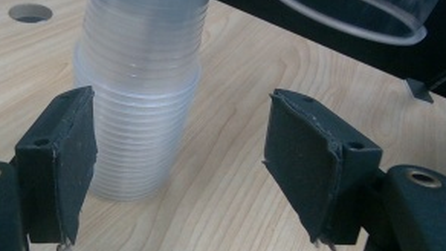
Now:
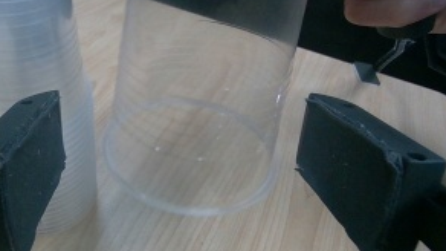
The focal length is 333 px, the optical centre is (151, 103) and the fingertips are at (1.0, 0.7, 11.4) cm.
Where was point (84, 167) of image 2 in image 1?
[172, 143]
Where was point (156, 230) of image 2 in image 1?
[228, 212]
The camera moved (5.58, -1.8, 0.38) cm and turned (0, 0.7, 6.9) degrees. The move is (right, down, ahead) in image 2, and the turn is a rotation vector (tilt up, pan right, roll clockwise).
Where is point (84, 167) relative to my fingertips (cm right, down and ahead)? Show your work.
Match in image 1: (172, 143)
Lens distortion: small
Without the rotation = (172, 143) rotated by (0, -0.7, -6.9) degrees = (173, 140)
Disparity in x = 173 - 84 = 89 px
Pixels from centre = 173 - 151 = 22 px
Depth = (focal length × move right - pixels from centre × move ahead) / disparity = (333 × 5.58 - 22 × 0.38) / 89 = (1858.14 - 8.36) / 89 = 1849.78 / 89 = 20.8 cm
Right of the camera = (x - centre x) × depth / focal length = (84 - 151) × 20.8 / 333 = -4.2 cm
Down from the camera = (y - centre y) × depth / focal length = (167 - 103) × 20.8 / 333 = 4.0 cm
Offset = (right, down, depth) - fingertips = (-4.2, 4.0, 20.8) - (1.0, 0.7, 11.4) = (-5.2, 3.3, 9.4) cm
Would closing now pinch that exact spot? no
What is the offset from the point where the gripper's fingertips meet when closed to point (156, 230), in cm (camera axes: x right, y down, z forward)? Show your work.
Match in image 1: (228, 212)
Lens distortion: small
Without the rotation = (228, 212) rotated by (0, -0.7, -6.9) degrees = (236, 202)
Disparity in x = 236 - 156 = 80 px
Pixels from centre = 236 - 151 = 85 px
Depth = (focal length × move right - pixels from centre × move ahead) / disparity = (333 × 5.58 - 85 × 0.38) / 80 = (1858.14 - 32.3) / 80 = 1825.84 / 80 = 22.8 cm
Right of the camera = (x - centre x) × depth / focal length = (156 - 151) × 22.8 / 333 = 0.3 cm
Down from the camera = (y - centre y) × depth / focal length = (230 - 103) × 22.8 / 333 = 8.7 cm
Offset = (right, down, depth) - fingertips = (0.3, 8.7, 22.8) - (1.0, 0.7, 11.4) = (-0.7, 8.0, 11.4) cm
Would closing now pinch that exact spot? no
